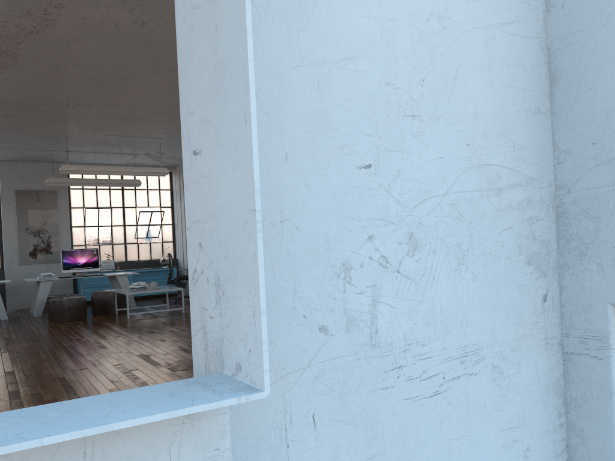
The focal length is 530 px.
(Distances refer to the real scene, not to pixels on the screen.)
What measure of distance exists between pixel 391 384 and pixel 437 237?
1.48 ft

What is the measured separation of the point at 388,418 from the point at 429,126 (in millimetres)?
846

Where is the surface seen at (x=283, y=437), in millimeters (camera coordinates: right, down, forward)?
(-59, 469, 1296)

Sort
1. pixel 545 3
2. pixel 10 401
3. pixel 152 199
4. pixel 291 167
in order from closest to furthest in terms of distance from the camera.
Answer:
1. pixel 291 167
2. pixel 545 3
3. pixel 10 401
4. pixel 152 199

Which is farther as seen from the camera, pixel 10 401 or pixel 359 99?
pixel 10 401

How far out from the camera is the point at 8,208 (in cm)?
1163

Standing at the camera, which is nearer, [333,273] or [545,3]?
[333,273]

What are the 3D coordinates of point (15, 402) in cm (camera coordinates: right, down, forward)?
(-229, 123, 417)

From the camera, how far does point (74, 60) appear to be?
583 cm

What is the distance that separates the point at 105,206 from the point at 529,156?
1255 cm

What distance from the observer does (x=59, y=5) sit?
178 inches

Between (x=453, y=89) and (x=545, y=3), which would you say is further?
(x=545, y=3)

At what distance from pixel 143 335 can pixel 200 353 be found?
640cm

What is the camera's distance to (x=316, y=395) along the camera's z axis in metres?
1.35

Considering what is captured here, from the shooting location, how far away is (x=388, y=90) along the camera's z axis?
1496mm

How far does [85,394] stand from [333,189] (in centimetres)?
371

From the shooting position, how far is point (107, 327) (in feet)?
26.7

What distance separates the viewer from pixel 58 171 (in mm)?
12170

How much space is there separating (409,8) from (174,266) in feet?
40.1

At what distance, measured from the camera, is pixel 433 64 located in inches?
62.5

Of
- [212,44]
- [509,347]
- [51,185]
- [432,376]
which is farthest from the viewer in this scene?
[51,185]

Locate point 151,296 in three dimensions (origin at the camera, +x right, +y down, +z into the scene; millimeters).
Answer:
(-3877, 1282, 13244)

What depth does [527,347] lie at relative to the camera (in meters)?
1.78
